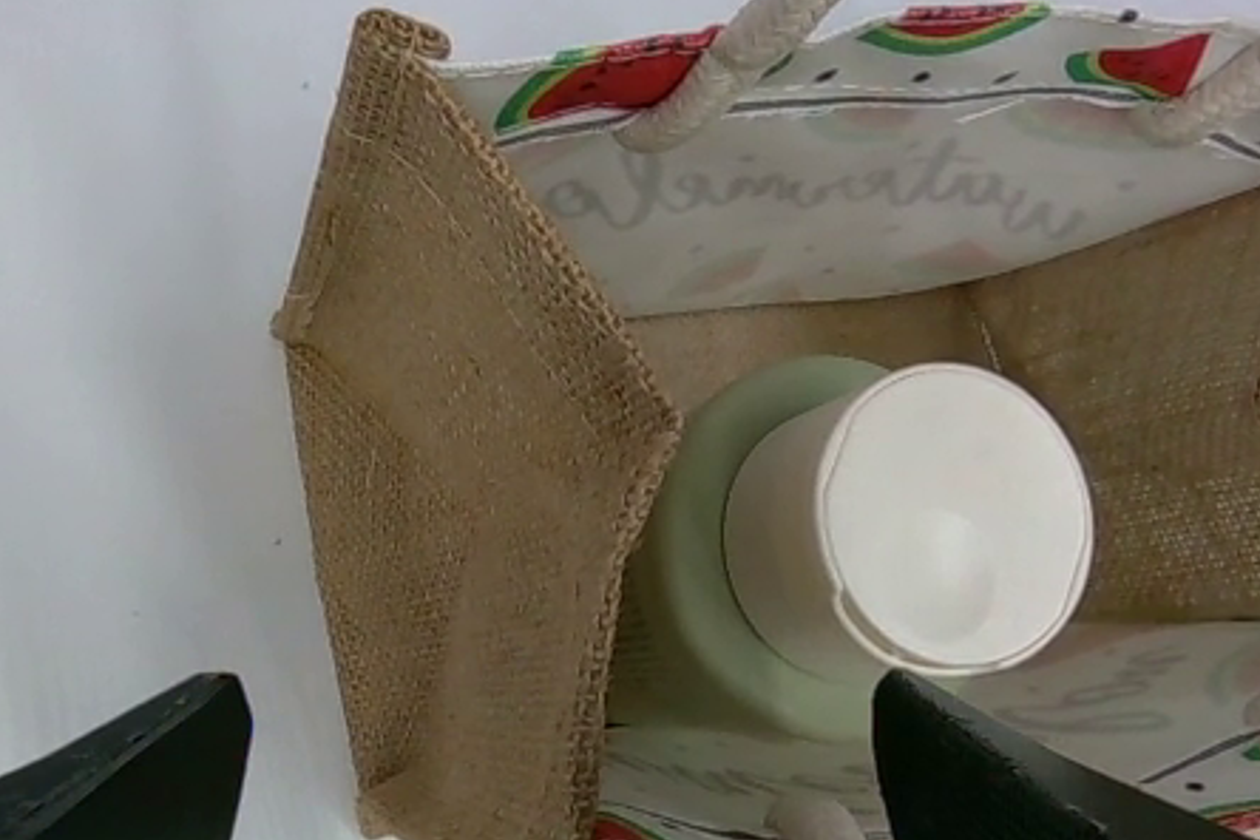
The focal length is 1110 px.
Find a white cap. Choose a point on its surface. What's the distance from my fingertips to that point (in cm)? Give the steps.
Where the fingertips would meet: at (549, 700), depth ≈ 14.9 cm
White cap: at (909, 526), depth ≈ 16.2 cm
Forward = object depth − fingertip depth = 16.2 − 14.9 = 1.3 cm
Right of the fingertips ≈ 5.3 cm
Down from the fingertips ≈ -2.4 cm
Straight-line distance = √(forward² + right² + down²) = √(1.3² + 5.3² + (-2.4)²) = 6.0 cm
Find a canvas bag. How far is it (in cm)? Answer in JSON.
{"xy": [486, 415], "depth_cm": 21.0}
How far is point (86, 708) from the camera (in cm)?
27.0
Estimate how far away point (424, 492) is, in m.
0.251
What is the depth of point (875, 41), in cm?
17.8
